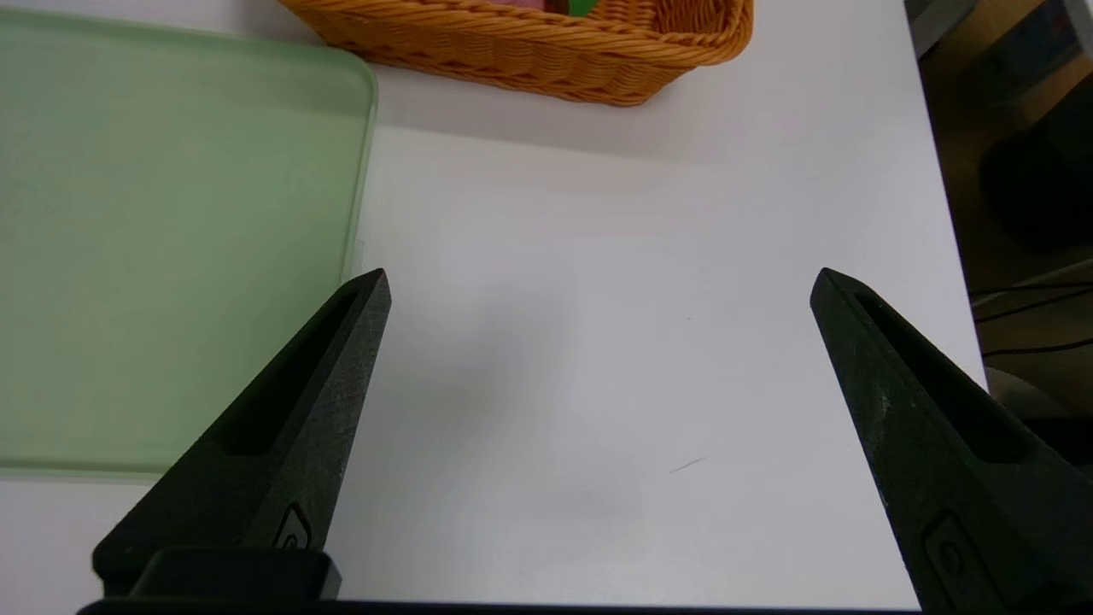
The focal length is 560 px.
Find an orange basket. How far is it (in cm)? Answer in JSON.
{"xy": [529, 48], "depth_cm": 32.0}
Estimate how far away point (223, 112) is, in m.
0.344
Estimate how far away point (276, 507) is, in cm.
6.9
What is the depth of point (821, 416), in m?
0.330
